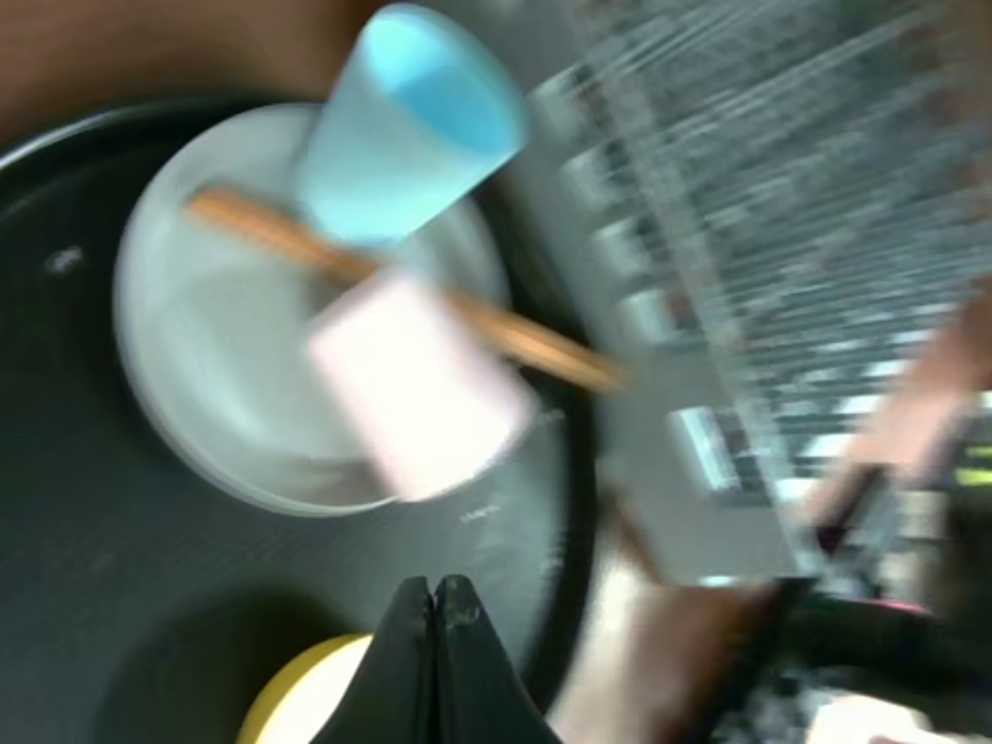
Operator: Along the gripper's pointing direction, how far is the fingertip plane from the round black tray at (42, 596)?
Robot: 11.8 centimeters
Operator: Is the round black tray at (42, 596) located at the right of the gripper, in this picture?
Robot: no
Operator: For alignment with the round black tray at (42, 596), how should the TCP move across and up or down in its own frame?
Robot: 15.1 centimeters to the left / 11.4 centimeters down
